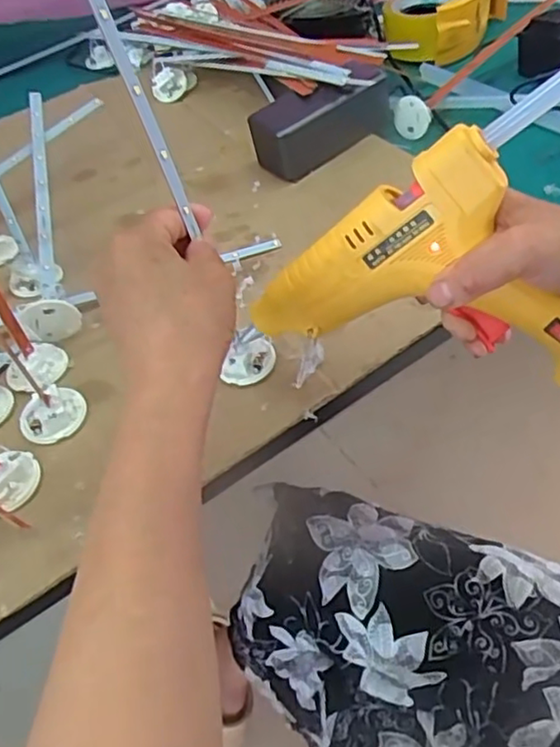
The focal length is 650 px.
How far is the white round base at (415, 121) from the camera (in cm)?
61.4
